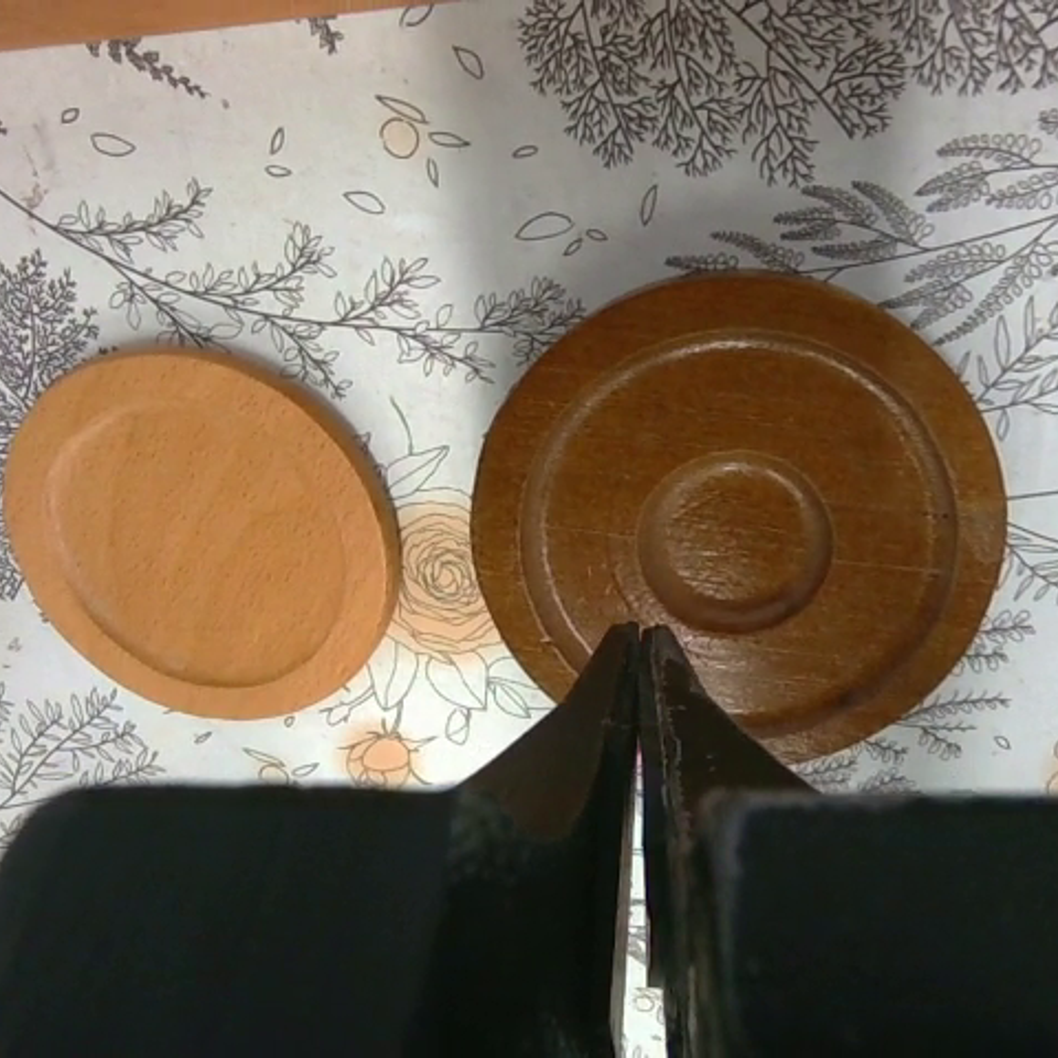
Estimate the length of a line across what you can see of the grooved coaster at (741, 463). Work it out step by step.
Actual size ≈ 10.7 cm
Opposite edges: (489, 437), (998, 572)
Apparent size = √((998 − 489)² + (572 − 437)²) = 527 px
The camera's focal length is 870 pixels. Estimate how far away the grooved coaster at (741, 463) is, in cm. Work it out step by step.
Depth = focal length × actual size ÷ apparent size = 870 × 10.7 ÷ 527 = 17.7 cm
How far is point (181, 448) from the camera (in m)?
0.184
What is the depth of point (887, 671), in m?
0.186
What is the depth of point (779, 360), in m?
0.164
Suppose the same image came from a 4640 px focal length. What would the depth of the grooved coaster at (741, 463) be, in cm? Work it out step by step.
Depth = focal length × actual size ÷ apparent size = 4640 × 10.7 ÷ 527 = 94.2 cm
